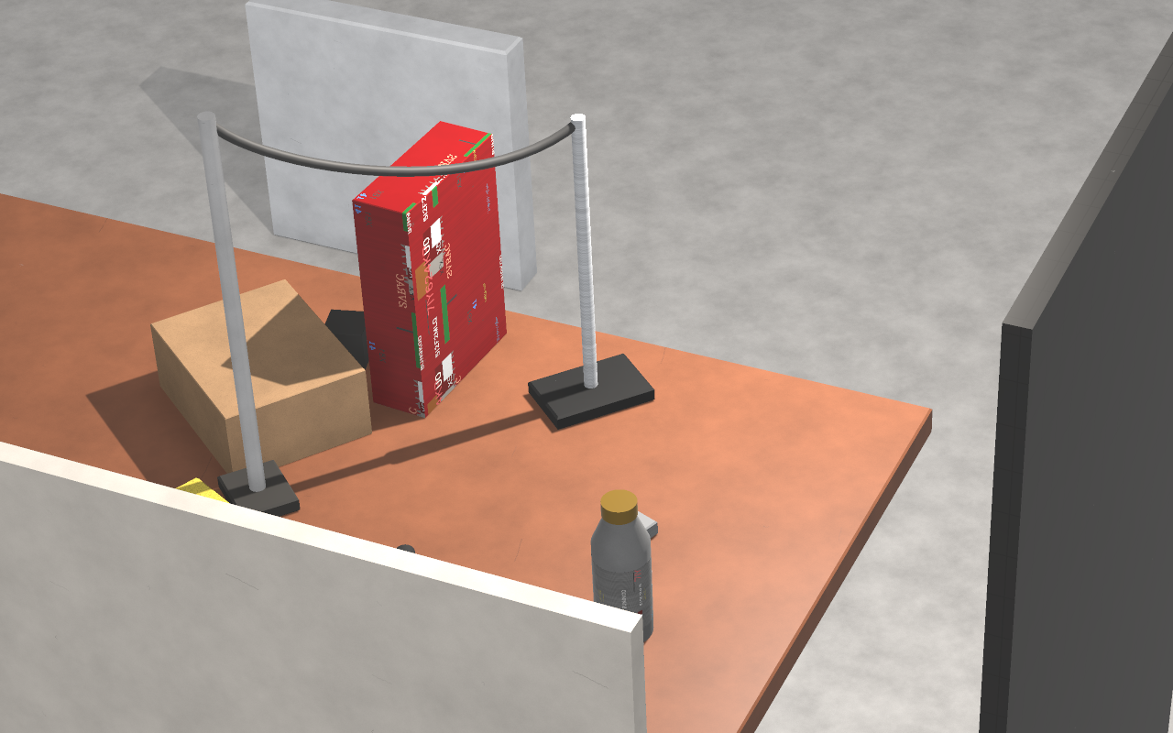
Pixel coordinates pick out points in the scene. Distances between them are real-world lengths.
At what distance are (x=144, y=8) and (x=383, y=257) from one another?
267.8cm

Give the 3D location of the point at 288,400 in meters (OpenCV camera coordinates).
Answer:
(-0.268, 0.031, 2.496)

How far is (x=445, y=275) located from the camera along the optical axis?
2.546 meters

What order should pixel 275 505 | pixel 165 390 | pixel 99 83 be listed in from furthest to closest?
pixel 99 83 > pixel 165 390 > pixel 275 505

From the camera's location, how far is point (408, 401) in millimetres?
2581

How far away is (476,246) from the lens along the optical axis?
8.479 feet

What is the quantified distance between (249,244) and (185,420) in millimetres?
1810

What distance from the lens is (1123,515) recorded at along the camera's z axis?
7.200 ft

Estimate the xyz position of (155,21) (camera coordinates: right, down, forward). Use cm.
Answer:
(-77.7, -62.2, 499.8)

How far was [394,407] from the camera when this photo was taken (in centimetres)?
259.4

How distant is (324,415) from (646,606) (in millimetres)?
400

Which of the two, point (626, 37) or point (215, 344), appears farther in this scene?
point (626, 37)

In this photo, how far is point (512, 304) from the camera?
13.824 ft

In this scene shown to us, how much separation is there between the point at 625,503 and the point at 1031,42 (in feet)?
9.010

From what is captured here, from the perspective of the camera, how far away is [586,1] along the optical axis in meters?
4.994

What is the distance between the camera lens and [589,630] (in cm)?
191.4

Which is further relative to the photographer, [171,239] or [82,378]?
[171,239]
